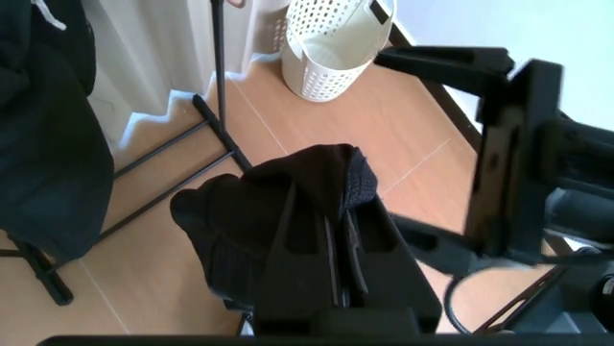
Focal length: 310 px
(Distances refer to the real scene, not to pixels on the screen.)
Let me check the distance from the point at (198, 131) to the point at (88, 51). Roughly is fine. 0.7 meters
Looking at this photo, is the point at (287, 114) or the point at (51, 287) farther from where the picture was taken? the point at (287, 114)
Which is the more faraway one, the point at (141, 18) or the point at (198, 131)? the point at (198, 131)
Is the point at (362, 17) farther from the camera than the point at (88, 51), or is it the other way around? the point at (362, 17)
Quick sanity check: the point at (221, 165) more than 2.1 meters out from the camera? no
